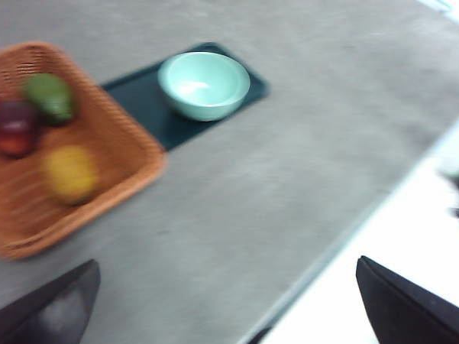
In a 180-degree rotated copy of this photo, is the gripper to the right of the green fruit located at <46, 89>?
no
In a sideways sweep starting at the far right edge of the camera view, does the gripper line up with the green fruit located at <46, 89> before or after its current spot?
after
